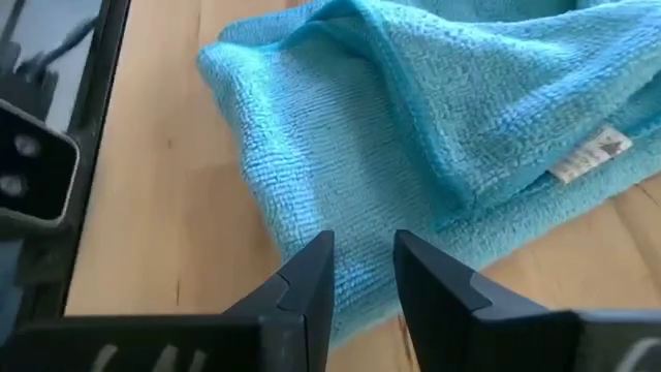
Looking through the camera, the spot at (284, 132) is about 0.13 metres away.
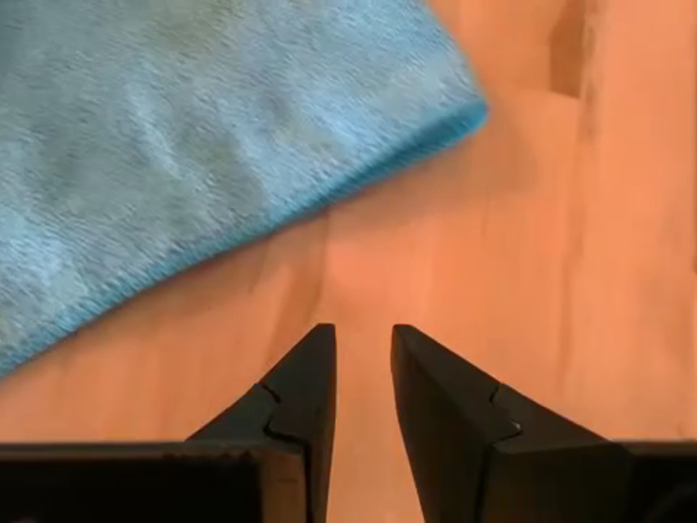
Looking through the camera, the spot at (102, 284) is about 0.13 metres away.
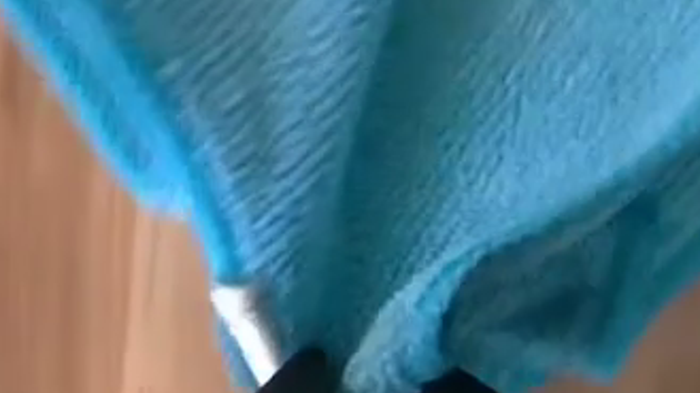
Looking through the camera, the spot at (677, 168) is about 0.11 metres away.
